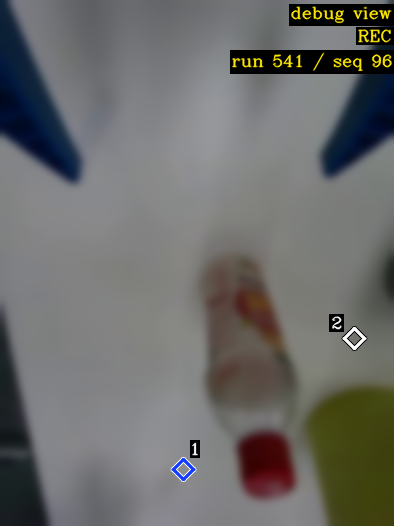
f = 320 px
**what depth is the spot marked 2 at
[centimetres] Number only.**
40.8

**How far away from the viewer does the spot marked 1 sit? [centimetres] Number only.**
56.4

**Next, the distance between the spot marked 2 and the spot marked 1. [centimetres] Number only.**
38.5

